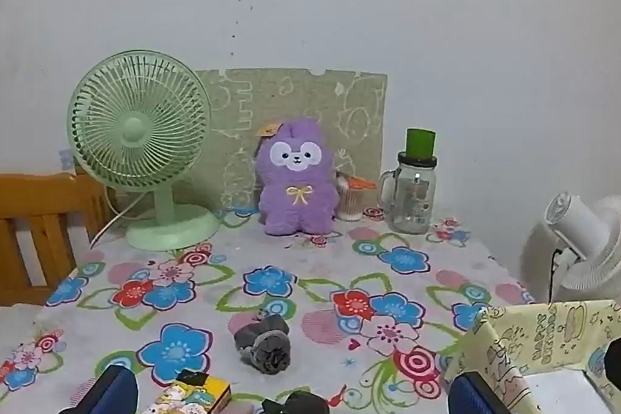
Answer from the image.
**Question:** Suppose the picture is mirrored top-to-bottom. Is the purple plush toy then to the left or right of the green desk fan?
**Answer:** right

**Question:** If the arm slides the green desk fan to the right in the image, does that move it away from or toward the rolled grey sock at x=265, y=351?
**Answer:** toward

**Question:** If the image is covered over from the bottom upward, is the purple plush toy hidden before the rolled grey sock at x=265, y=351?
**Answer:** no

